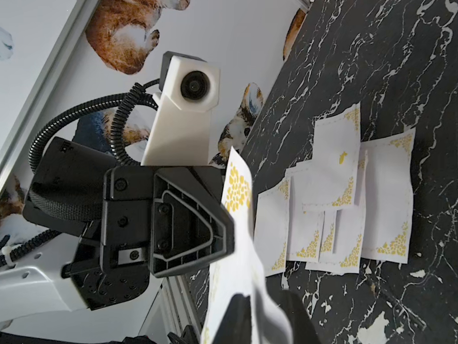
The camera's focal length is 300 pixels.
* **fingertips → the paper near <387, 169>:** 31 cm.
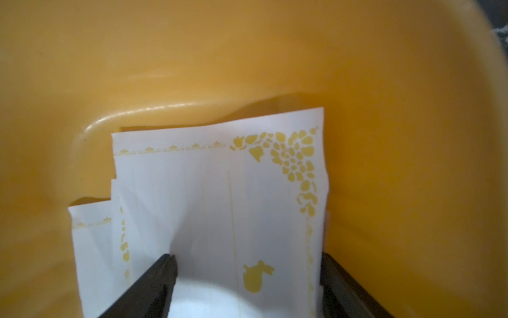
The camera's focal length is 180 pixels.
* **fingertips → the paper near <221, 190>:** 4 cm.
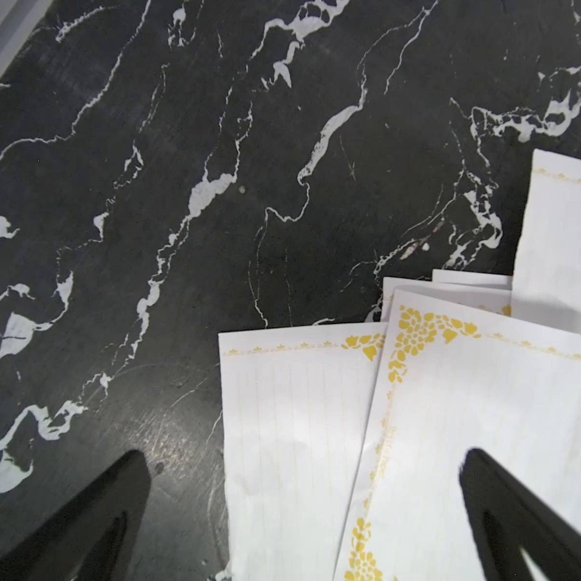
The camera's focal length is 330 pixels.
* **fingertips → the stationery paper near <298, 376>:** 7 cm.
